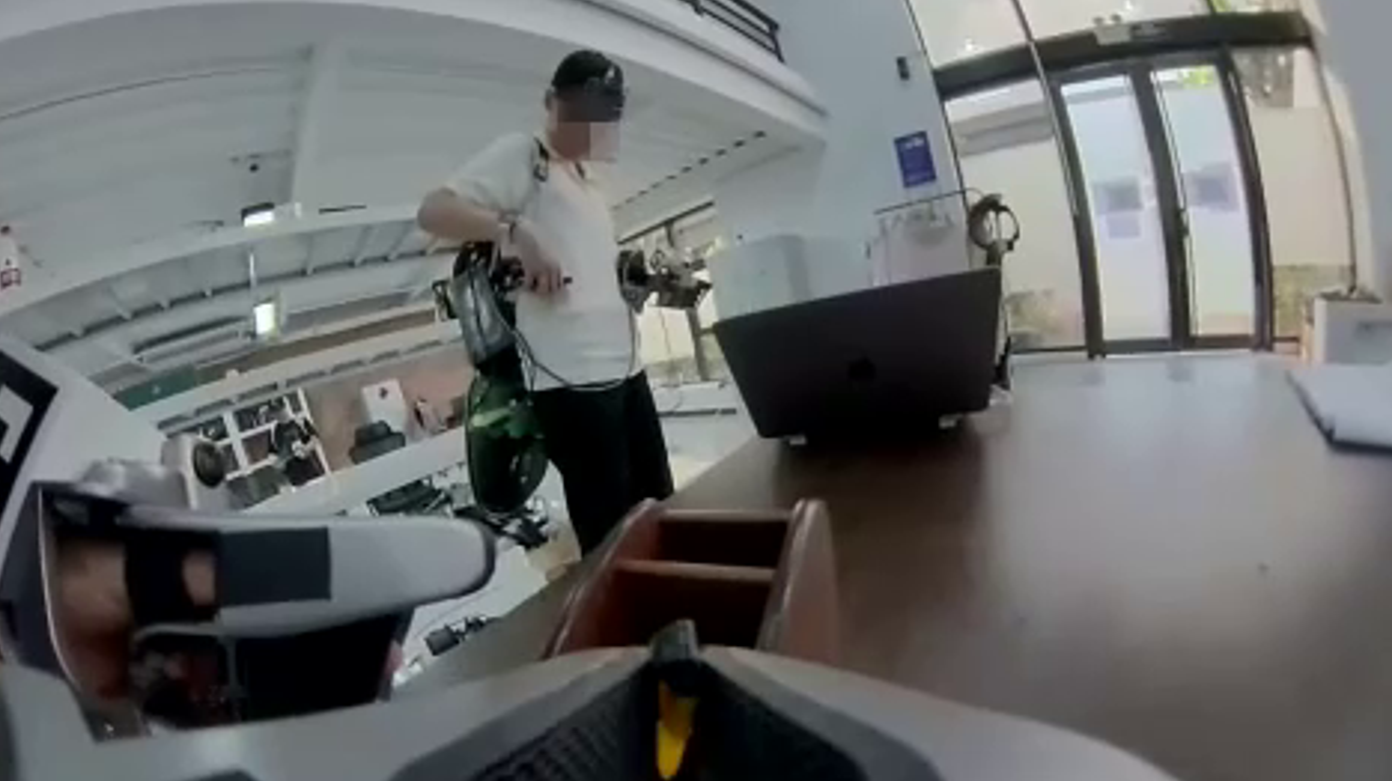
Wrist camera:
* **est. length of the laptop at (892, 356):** 294 mm
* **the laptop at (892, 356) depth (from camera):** 458 mm
